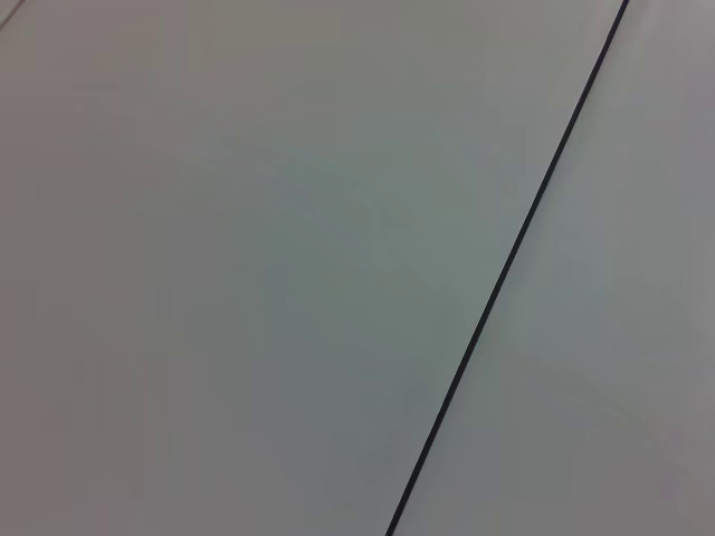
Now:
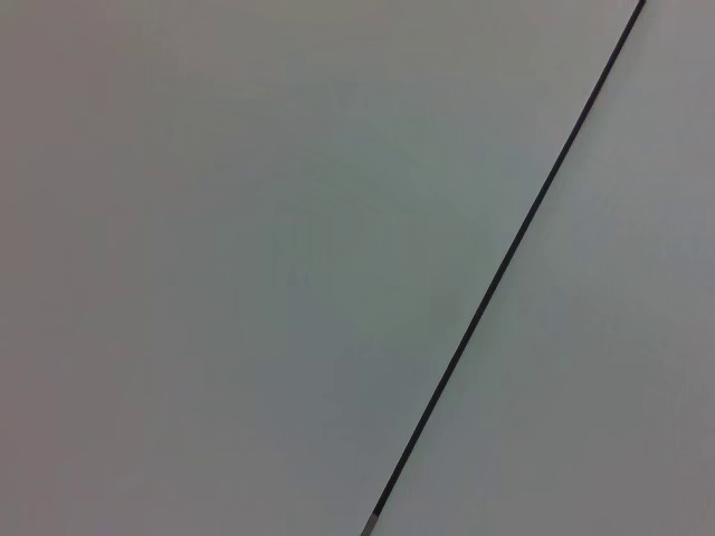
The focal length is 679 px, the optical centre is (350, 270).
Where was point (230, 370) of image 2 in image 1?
[211, 464]
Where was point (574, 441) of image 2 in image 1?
[549, 516]
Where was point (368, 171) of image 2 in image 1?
[338, 261]
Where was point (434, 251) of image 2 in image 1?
[404, 335]
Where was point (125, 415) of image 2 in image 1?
[108, 516]
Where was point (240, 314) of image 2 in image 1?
[219, 407]
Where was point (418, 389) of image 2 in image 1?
[396, 472]
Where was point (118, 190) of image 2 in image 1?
[98, 291]
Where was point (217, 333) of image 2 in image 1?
[197, 427]
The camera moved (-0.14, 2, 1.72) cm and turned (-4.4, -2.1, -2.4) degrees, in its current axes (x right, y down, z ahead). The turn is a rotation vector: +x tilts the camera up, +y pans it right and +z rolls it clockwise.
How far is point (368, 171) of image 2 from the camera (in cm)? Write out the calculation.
Match in image 1: (338, 261)
Lens distortion: small
Corrected for the turn = (338, 261) rotated by (4.4, 2.1, 2.4) degrees = (364, 209)
Disparity in y = 209 - 171 = 38 px
Pixels from centre = 209 - 270 = -61 px
Depth = (focal length · move down - pixels from centre · move ahead) / disparity = (679 · 2 - (-61) · 1.72) / 38 = (1358 - (-104.92)) / 38 = 1462.92 / 38 = 38.5 cm
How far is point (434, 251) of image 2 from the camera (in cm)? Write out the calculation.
Match in image 1: (404, 335)
Lens distortion: small
Corrected for the turn = (404, 335) rotated by (4.4, 2.1, 2.4) degrees = (427, 286)
Disparity in y = 286 - 251 = 35 px
Pixels from centre = 286 - 270 = 16 px
Depth = (focal length · move down - pixels from centre · move ahead) / disparity = (679 · 2 - 16 · 1.72) / 35 = (1358 - 27.52) / 35 = 1330.48 / 35 = 38.0 cm
